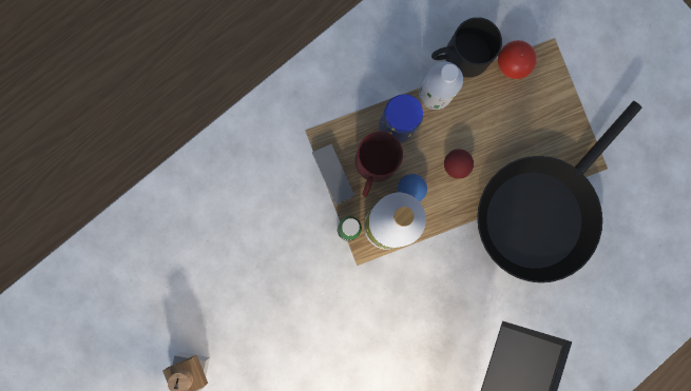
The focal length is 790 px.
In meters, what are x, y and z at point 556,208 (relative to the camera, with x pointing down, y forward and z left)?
(0.024, 1.529, -0.409)

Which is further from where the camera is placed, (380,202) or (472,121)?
(472,121)

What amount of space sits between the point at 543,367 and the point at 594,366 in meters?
0.492

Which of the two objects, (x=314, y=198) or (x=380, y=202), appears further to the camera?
(x=314, y=198)

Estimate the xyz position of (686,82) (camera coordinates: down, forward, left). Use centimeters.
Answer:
(-22.5, 156.5, -67.8)

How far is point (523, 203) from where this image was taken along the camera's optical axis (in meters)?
1.527

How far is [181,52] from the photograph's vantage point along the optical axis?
97.62 inches

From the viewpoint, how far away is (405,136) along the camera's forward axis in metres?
1.456

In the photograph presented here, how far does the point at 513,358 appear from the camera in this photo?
1.233 m

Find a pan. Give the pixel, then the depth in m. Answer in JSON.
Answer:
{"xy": [544, 213], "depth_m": 1.527}

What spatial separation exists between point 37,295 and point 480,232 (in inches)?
32.75

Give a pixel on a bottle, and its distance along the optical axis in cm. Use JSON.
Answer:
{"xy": [349, 228], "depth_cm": 139.6}

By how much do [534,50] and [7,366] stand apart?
114.6 centimetres

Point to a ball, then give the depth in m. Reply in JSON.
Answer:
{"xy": [413, 186], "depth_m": 1.470}

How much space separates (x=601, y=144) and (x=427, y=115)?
33.4cm

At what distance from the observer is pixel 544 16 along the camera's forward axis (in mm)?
1567

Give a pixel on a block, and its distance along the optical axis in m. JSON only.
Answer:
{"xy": [333, 174], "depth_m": 1.498}

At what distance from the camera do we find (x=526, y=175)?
153.3 cm

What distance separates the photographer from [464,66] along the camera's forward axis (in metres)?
1.484

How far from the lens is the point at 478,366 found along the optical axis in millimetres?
1502
